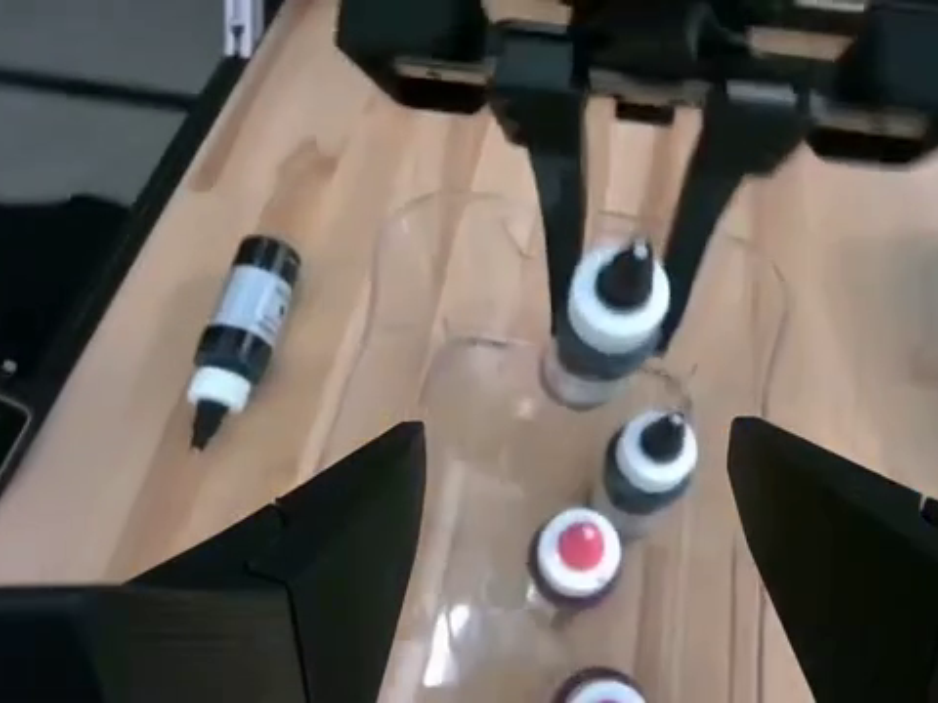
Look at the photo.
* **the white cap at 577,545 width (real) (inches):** 1.1
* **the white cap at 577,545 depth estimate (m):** 0.207
